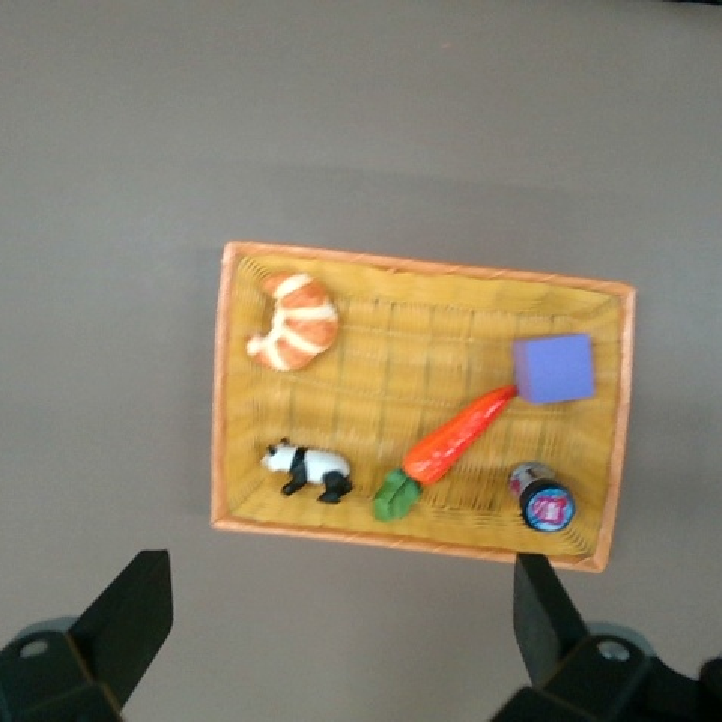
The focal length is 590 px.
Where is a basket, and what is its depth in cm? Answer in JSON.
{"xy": [429, 330], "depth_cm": 61.7}
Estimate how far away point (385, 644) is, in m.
0.647
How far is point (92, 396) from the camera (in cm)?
63.6
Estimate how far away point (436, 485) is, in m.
0.627
